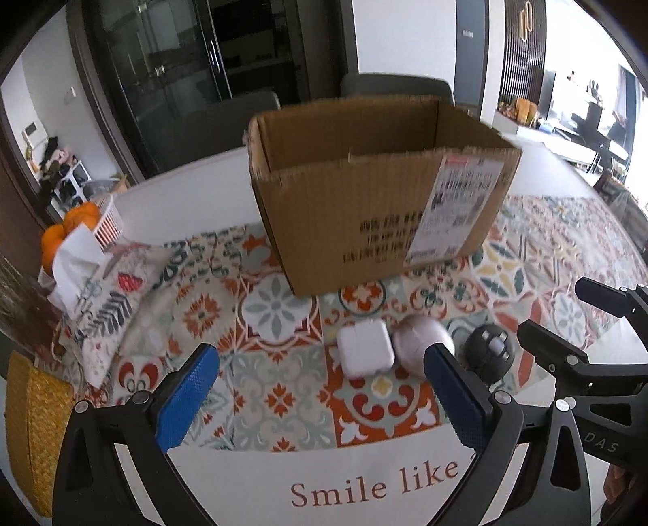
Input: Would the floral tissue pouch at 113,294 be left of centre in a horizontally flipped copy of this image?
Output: no
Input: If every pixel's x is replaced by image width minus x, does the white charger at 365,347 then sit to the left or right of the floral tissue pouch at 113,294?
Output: left
